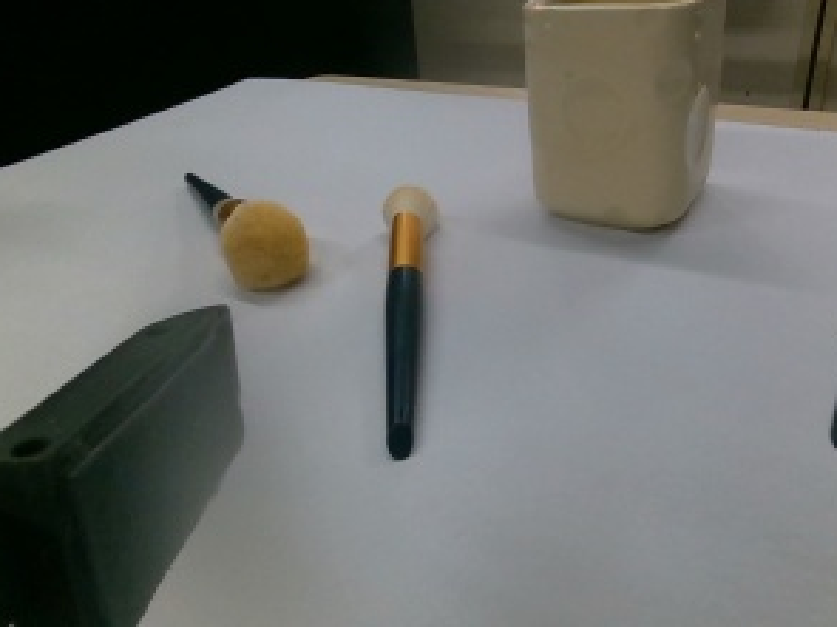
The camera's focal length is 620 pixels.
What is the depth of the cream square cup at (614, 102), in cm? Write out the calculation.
Real size ≈ 9.0 cm
Edge pixels: (529, 102), (716, 102)
Size in the image = 716 - 529 = 187 px
Distance from the camera = focal length · real size / size in the image = 620 · 9.0 / 187 = 29.8 cm
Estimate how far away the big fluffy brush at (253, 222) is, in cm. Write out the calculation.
Real size ≈ 3.2 cm
Edge pixels: (223, 237), (284, 208)
Size in the image = √((284 - 223)² + (237 - 208)²) = 68 px
Distance from the camera = focal length · real size / size in the image = 620 · 3.2 / 68 = 29.2 cm
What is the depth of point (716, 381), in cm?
21.8
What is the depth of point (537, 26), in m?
0.280
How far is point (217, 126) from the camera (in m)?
0.561
